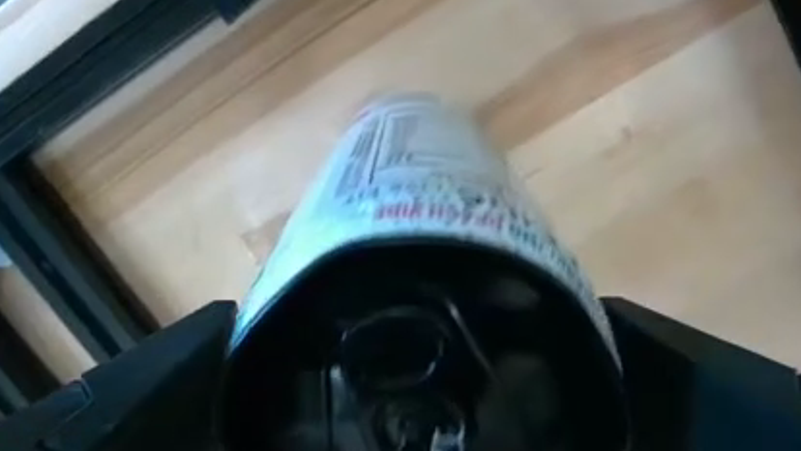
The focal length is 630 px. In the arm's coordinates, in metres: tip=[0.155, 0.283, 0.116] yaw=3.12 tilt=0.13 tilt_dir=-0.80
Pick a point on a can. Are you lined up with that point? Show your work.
Can: pixel (426, 430)
Going straight down, the gripper lands at: (422, 330)
Offset right in the image ≈ 0.001 m
Offset up in the image ≈ -0.002 m
Image right, in the arm's axes = (cos(yaw), sin(yaw)) = (cos(3.12), sin(3.12)) = (-1.000, 0.022)
Image up, in the arm's axes = (-sin(yaw), cos(yaw)) = (-0.022, -1.000)
Move = offset right · image right + offset up · image up = 0.001 · (-1.000, 0.022) + (-0.002) · (-0.022, -1.000) = (-0.001, 0.002) m
Target = tip + move = (0.155, 0.283) + (-0.001, 0.002) = (0.154, 0.285) m
Length of the move = √((-0.001)² + 0.002²) = 0.002 m
Lined up (within 0.02 m)? 0.002 < 0.02, so yes
